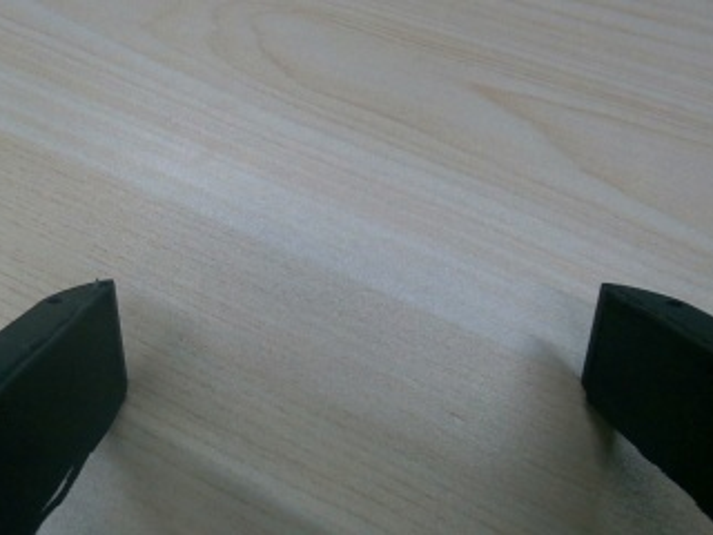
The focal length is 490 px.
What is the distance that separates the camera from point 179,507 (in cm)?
8.5

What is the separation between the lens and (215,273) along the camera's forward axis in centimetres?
10.6

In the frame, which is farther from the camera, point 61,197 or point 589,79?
point 589,79

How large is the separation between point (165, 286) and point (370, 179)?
0.055 m

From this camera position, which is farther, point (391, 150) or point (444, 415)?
point (391, 150)

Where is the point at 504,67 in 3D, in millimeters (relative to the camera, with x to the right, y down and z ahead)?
(42, -57, 143)

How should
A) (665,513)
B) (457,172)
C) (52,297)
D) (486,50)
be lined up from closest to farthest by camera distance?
1. (52,297)
2. (665,513)
3. (457,172)
4. (486,50)

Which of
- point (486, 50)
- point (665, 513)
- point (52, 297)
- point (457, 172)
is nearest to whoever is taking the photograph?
point (52, 297)

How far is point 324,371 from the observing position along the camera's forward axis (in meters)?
0.099

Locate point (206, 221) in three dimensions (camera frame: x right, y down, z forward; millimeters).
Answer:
(-36, -11, 112)

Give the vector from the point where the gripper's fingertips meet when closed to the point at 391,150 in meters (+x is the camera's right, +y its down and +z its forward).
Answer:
(0.011, -0.036, 0.013)

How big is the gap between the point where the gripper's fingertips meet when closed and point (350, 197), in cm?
2.4

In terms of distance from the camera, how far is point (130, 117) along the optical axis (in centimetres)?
12.4

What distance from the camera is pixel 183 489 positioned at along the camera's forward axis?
8.7 cm

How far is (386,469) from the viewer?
0.301ft

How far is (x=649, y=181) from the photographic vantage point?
12.8 cm

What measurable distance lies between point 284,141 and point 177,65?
42mm

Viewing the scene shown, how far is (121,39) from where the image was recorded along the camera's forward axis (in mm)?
138

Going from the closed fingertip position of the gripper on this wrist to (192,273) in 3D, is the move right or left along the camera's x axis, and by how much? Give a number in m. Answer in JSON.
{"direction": "left", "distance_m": 0.034}

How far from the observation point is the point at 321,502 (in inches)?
3.47

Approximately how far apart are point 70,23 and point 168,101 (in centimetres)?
4.8

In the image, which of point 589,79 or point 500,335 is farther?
point 589,79

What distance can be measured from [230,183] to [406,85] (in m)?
0.057

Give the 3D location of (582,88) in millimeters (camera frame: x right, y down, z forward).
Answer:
(63, -50, 141)

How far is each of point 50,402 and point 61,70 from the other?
112 millimetres

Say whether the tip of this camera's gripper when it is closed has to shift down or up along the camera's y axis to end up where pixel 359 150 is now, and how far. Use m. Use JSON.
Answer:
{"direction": "up", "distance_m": 0.036}
